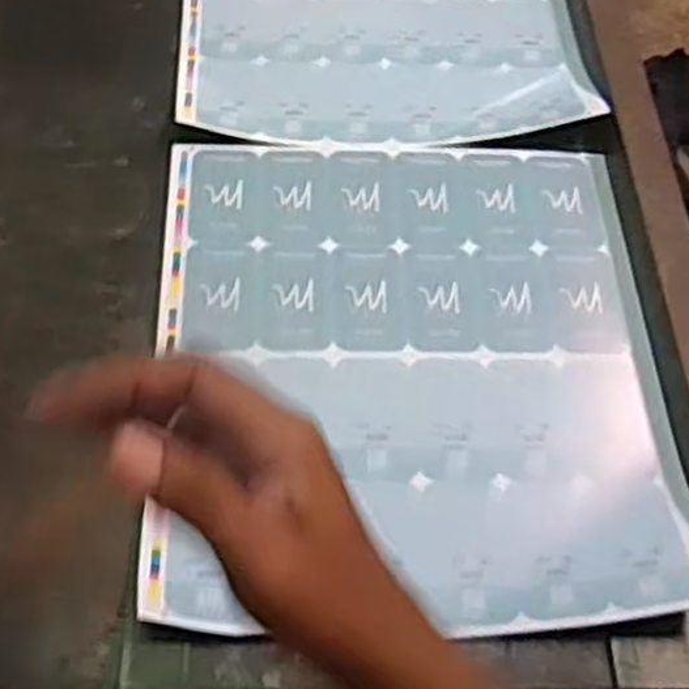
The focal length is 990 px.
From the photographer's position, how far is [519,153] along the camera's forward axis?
0.826 metres

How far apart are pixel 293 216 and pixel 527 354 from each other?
210 mm

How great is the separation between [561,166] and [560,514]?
1.000 ft

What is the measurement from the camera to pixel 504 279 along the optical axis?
761mm

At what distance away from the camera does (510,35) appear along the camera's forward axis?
90.3 centimetres

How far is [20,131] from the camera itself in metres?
0.799

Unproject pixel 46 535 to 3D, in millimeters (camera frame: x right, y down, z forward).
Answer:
(-194, 123, 651)

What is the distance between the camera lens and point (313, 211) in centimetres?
77.9

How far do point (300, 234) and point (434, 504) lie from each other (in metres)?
0.236

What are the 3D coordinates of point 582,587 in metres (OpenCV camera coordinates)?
(0.149, 0.151, 0.638)

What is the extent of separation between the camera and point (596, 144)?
83.7 cm

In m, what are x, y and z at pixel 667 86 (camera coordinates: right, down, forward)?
(0.282, -0.225, 0.856)

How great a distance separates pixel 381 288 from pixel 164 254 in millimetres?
167

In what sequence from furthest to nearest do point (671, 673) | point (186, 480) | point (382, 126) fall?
point (382, 126) > point (671, 673) > point (186, 480)

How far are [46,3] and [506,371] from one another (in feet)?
1.734

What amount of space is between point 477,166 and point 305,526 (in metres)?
0.537

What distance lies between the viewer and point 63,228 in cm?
75.4

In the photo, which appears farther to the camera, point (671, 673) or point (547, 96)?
point (547, 96)

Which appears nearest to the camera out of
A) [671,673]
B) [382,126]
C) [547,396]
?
[671,673]

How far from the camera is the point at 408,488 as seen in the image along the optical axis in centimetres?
66.9

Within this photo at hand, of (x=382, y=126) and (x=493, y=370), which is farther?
(x=382, y=126)

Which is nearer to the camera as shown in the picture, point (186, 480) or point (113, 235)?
point (186, 480)

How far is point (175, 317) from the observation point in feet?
2.368
